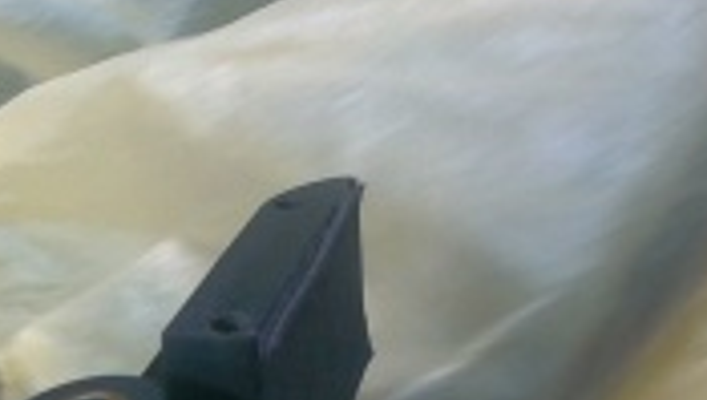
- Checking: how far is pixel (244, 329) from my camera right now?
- 2.9 in
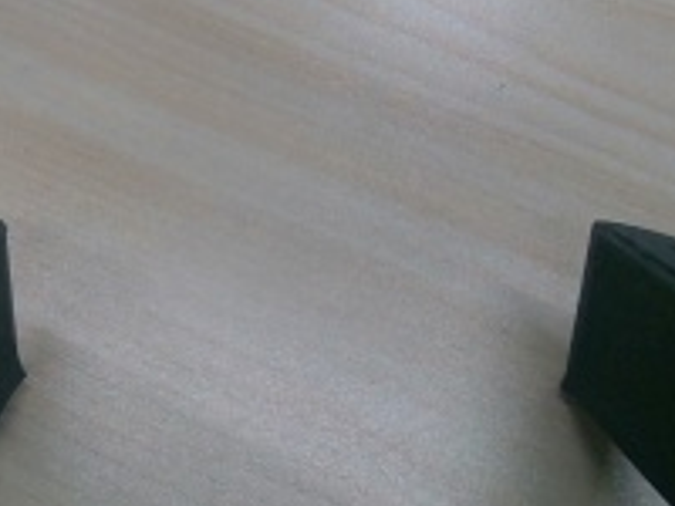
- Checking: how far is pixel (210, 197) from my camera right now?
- 4.5 in
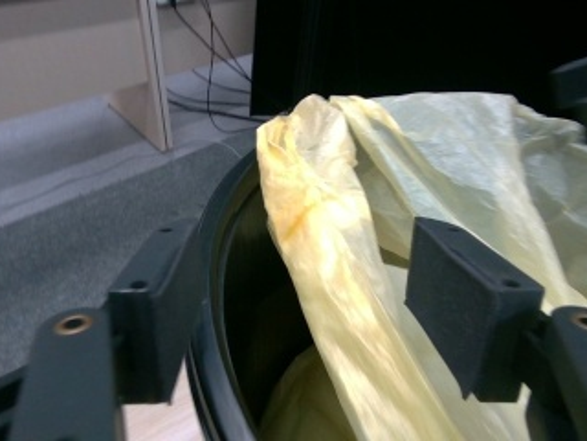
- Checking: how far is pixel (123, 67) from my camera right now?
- 55.5 in
